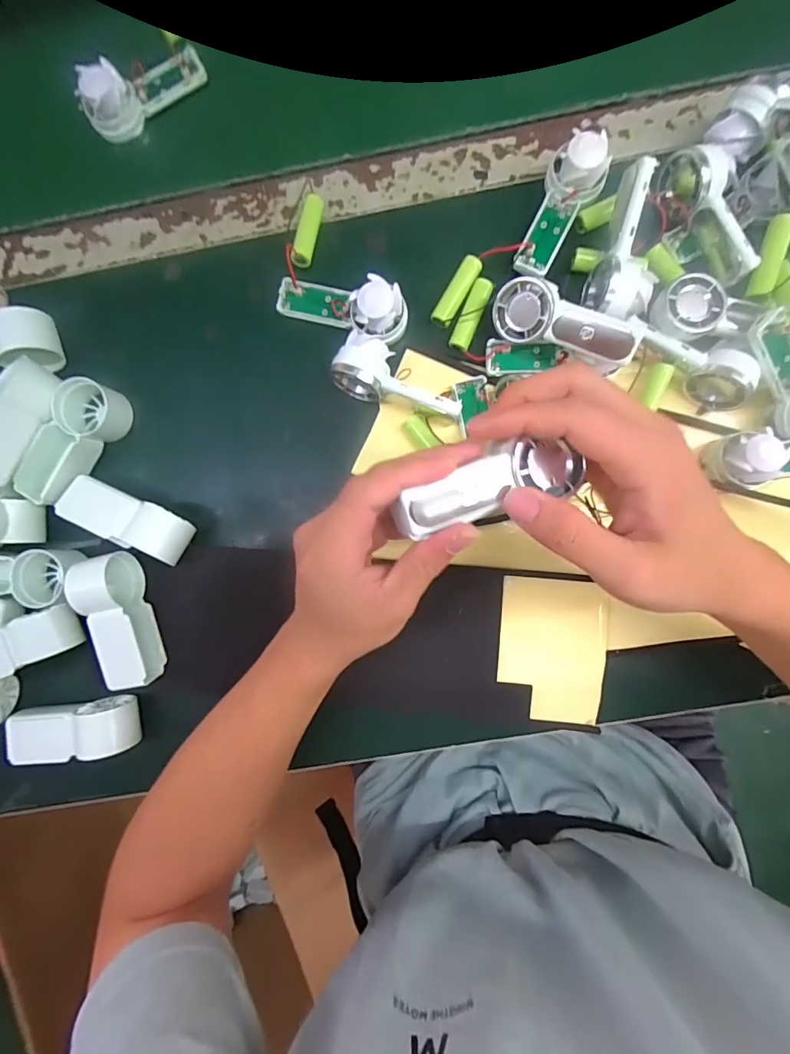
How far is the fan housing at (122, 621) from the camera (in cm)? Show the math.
Edges: (98, 556), (134, 689)
True size ~ 9.8 cm
Size in the image = sqrt((134 - 98)**2 + (689 - 556)**2) = 138 px
Focal length ~ 460 px
Depth = focal length * true size / size in the image = 460 * 9.8 / 138 = 32.7 cm
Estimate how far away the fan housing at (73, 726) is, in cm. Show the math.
Edges: (5, 744), (140, 722)
True size ~ 10.1 cm
Size in the image = sqrt((140 - 5)**2 + (744 - 722)**2) = 137 px
Depth = focal length * true size / size in the image = 460 * 10.1 / 137 = 33.9 cm
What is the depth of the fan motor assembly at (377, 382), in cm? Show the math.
Edges: (340, 347), (455, 421)
True size ~ 9.5 cm
Size in the image = sqrt((455 - 340)**2 + (421 - 347)**2) = 137 px
Depth = focal length * true size / size in the image = 460 * 9.5 / 137 = 31.9 cm
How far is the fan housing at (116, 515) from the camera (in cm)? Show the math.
Edges: (62, 494), (187, 546)
True size ~ 9.8 cm
Size in the image = sqrt((187 - 62)**2 + (546 - 494)**2) = 135 px
Depth = focal length * true size / size in the image = 460 * 9.8 / 135 = 33.4 cm
